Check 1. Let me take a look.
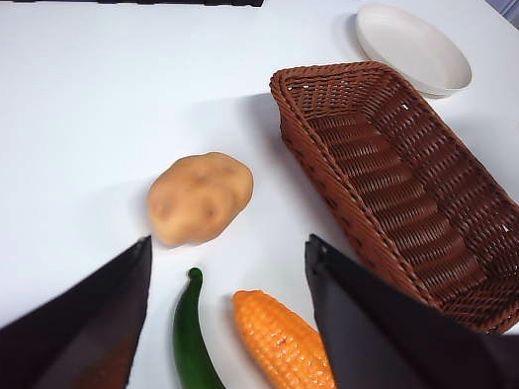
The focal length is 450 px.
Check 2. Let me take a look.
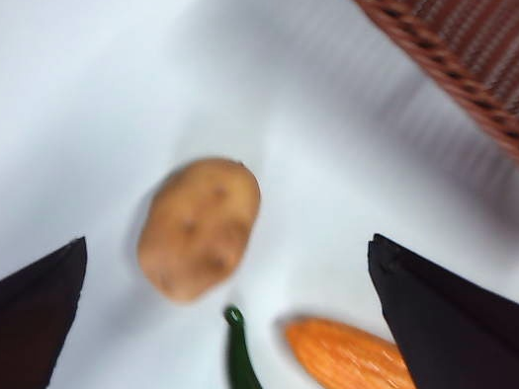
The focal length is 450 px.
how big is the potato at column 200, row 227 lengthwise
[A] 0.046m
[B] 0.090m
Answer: [B]
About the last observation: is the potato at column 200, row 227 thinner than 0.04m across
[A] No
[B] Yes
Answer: [A]
